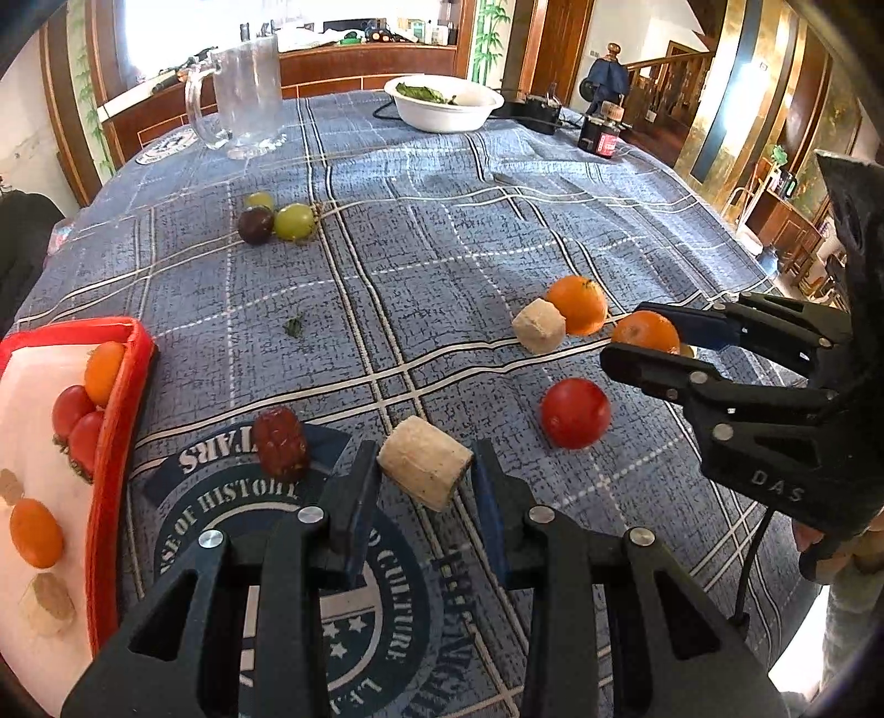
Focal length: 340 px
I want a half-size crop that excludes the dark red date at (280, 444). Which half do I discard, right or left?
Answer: left
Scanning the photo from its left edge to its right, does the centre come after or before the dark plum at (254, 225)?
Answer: after
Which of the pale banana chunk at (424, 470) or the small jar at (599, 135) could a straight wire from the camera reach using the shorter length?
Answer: the pale banana chunk
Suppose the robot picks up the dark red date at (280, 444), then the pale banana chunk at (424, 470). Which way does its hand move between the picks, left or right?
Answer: right
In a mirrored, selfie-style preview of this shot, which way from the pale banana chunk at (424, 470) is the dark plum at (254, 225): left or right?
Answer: right
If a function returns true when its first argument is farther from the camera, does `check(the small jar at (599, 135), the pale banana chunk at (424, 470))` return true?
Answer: yes
